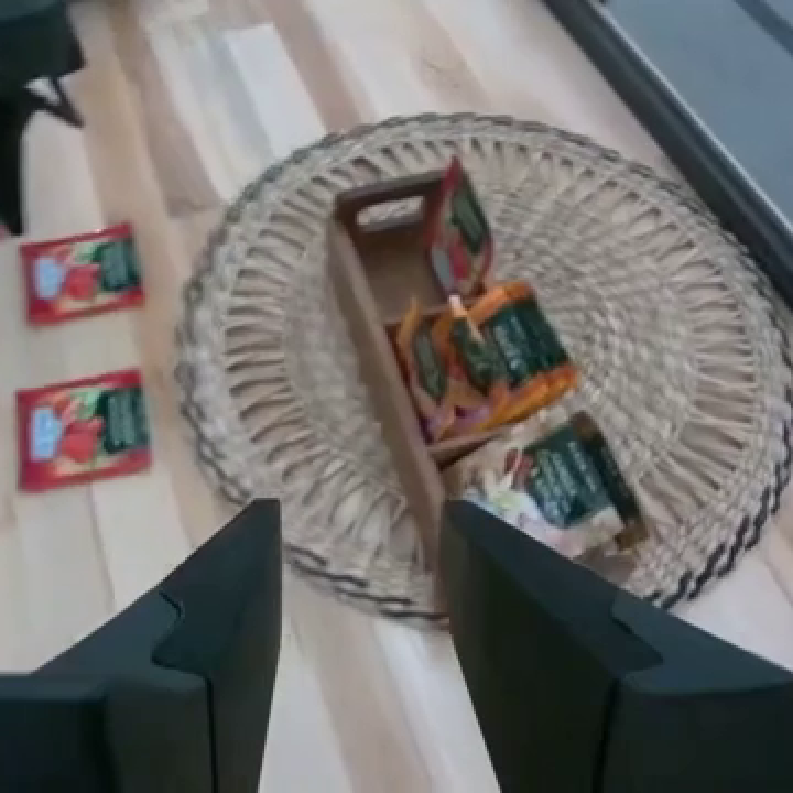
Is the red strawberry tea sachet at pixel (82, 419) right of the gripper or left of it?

left

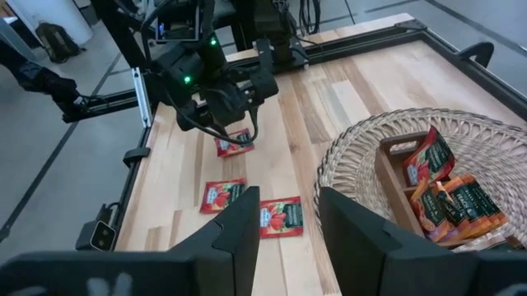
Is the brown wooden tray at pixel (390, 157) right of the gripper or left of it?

right

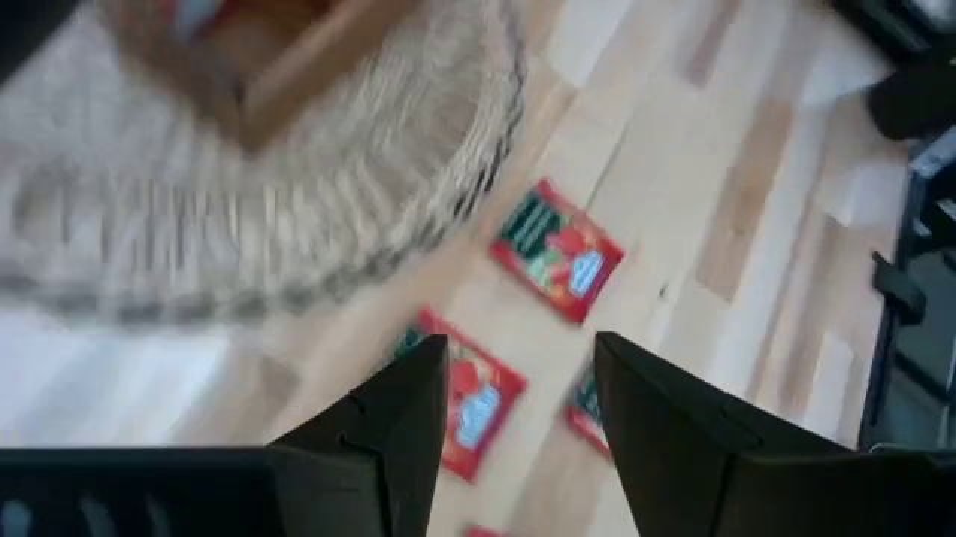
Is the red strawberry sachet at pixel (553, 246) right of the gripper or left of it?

right

